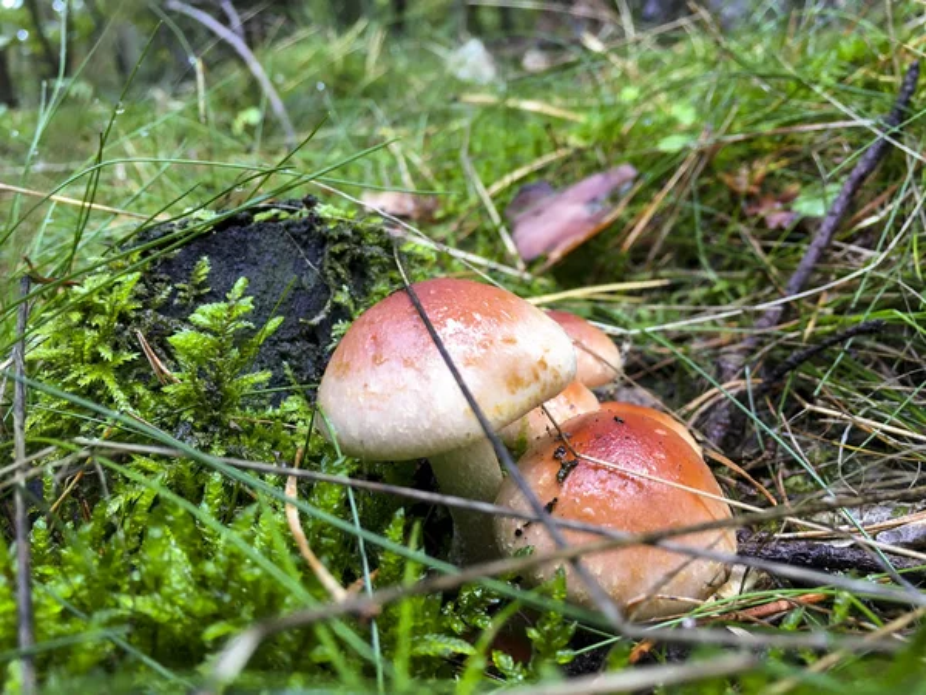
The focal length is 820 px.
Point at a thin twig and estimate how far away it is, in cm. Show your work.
Location: (812, 255)
Opposite edges: (707, 434), (917, 61)
Span in pixels = sqrt((917 - 707)^2 + (434 - 61)^2) = 428 px
Actual span: about 13.9 cm
Depth = focal length * actual span / span in pixels = 820 * 13.9 / 428 = 26.6 cm
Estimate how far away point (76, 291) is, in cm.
20.9
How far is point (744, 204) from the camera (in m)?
0.326
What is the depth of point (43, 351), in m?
0.202
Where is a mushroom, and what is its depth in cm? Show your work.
Location: (426, 396)
Opposite edges: (349, 454), (544, 315)
Span in pixels = sqrt((544 - 349)^2 + (454 - 315)^2) = 239 px
Actual span: about 4.9 cm
Depth = focal length * actual span / span in pixels = 820 * 4.9 / 239 = 16.8 cm
